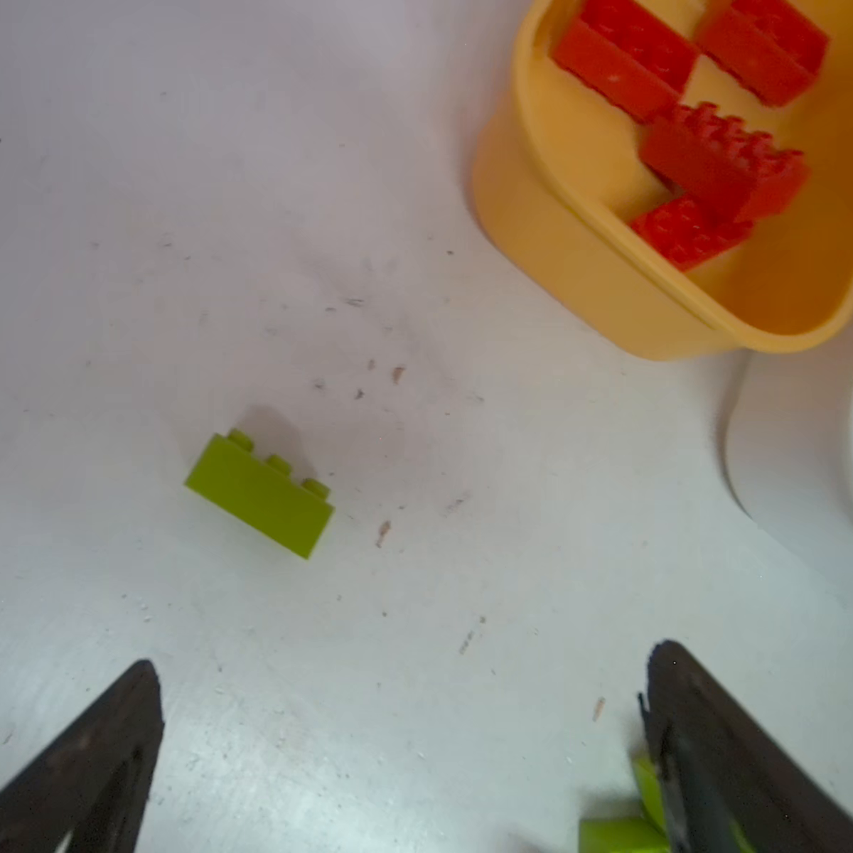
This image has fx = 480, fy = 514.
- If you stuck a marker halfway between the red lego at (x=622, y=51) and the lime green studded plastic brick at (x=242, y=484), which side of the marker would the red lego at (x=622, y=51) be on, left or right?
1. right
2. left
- 1. right
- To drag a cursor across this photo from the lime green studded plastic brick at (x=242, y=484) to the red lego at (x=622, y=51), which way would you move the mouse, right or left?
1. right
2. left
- 1. right
